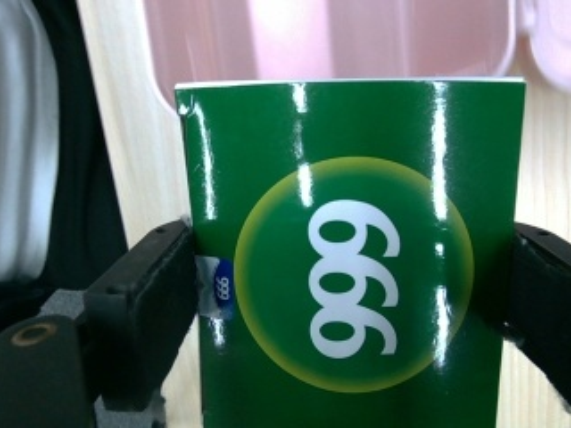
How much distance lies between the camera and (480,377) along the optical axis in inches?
3.49

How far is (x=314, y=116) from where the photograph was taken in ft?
0.265

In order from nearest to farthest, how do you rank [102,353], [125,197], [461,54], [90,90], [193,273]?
[102,353] < [193,273] < [461,54] < [125,197] < [90,90]

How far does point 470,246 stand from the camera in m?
0.084

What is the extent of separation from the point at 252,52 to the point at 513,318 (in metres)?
0.259

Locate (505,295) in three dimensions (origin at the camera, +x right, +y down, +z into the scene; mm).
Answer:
(51, 19, 86)

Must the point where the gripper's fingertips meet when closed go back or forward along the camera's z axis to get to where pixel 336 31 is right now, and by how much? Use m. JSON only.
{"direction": "forward", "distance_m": 0.169}

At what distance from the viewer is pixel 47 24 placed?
0.347 m

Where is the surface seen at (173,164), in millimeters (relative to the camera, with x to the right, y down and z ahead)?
(-86, -38, 308)

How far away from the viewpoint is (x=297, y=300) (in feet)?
0.291

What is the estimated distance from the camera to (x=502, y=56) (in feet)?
0.919

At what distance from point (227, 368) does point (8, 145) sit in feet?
1.124

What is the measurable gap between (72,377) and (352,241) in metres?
0.056

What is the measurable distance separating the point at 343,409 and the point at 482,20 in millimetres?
293

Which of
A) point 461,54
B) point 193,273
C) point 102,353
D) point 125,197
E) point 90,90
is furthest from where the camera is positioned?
point 90,90

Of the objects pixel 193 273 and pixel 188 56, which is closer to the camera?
pixel 193 273

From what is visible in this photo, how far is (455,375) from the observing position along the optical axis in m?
0.089

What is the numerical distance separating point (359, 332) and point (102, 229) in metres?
0.366

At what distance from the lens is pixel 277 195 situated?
8.5 cm

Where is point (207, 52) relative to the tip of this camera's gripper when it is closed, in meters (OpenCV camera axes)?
(-0.073, -0.128, 0.178)

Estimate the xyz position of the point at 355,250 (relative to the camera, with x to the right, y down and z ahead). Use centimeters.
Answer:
(1.6, 0.8, 8.5)

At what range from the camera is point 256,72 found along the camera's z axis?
0.290 meters

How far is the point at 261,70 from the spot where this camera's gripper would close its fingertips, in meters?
0.214

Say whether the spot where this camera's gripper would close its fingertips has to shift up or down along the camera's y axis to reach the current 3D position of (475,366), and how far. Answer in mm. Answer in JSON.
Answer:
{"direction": "down", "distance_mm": 28}

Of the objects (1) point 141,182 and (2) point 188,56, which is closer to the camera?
(2) point 188,56

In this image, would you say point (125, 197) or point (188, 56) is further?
point (125, 197)
